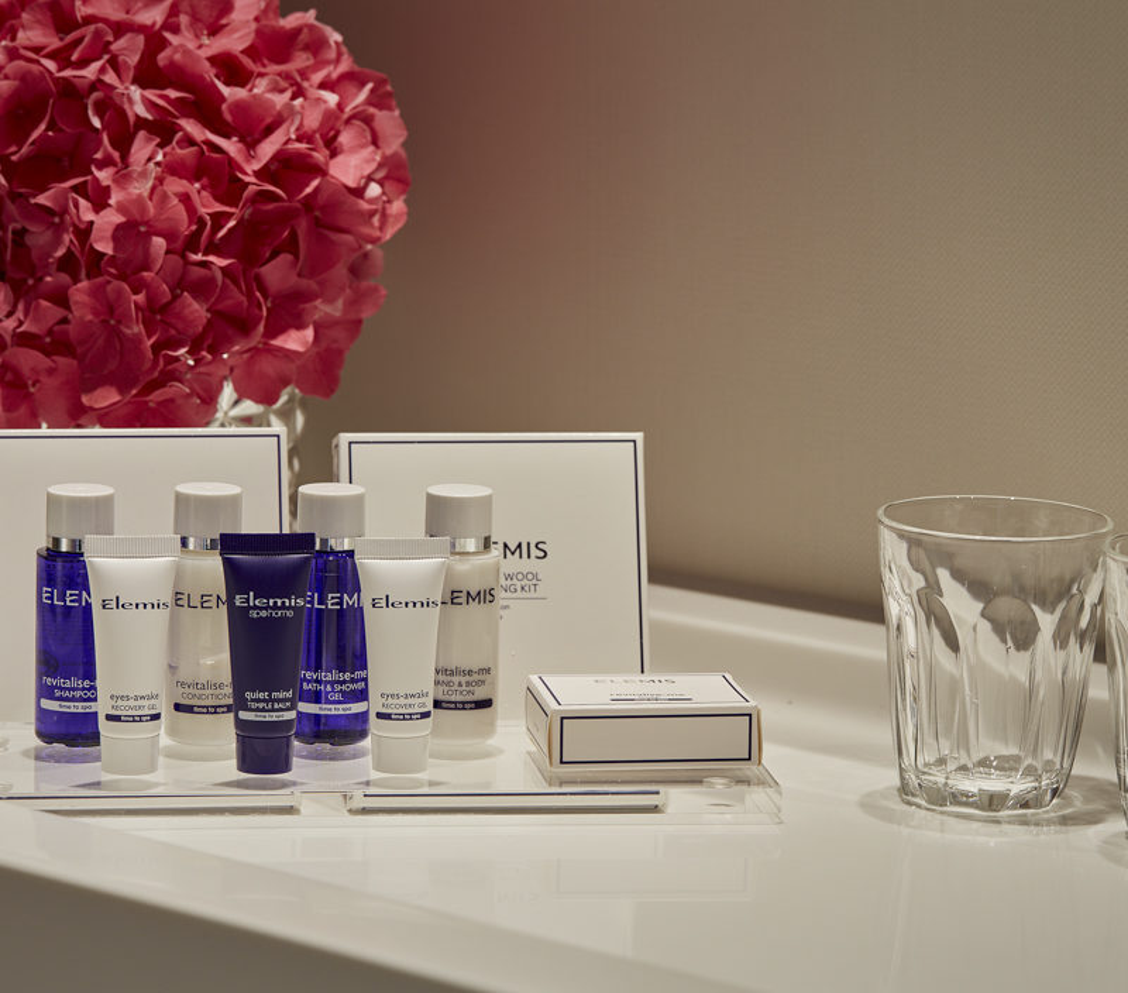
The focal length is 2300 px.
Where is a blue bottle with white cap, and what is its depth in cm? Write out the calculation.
Pixel: (332, 618)
Opposite edges: (332, 483), (334, 742)
Size in the image = √((334 − 332)² + (742 − 483)²) = 259 px
True size ≈ 9.0 cm
Depth = focal length × true size / size in the image = 2300 × 9.0 / 259 = 79.9 cm
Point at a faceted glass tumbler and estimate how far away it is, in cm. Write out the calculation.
Pixel: (990, 646)
Opposite edges: (982, 810), (996, 497)
Size in the image = √((996 − 982)² + (810 − 497)²) = 313 px
True size ≈ 10.6 cm
Depth = focal length × true size / size in the image = 2300 × 10.6 / 313 = 77.9 cm
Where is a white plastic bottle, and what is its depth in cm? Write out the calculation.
Pixel: (466, 618)
Opposite edges: (463, 483), (466, 742)
Size in the image = √((466 − 463)² + (742 − 483)²) = 259 px
True size ≈ 9.1 cm
Depth = focal length × true size / size in the image = 2300 × 9.1 / 259 = 80.8 cm
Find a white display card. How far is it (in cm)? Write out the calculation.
Pixel: (533, 538)
Opposite edges: (339, 436), (646, 631)
Size in the image = √((646 − 339)² + (631 − 436)²) = 364 px
True size ≈ 13.7 cm
Depth = focal length × true size / size in the image = 2300 × 13.7 / 364 = 86.6 cm
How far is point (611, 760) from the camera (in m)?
0.80
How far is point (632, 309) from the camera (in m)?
0.99
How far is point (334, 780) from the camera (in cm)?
78.8
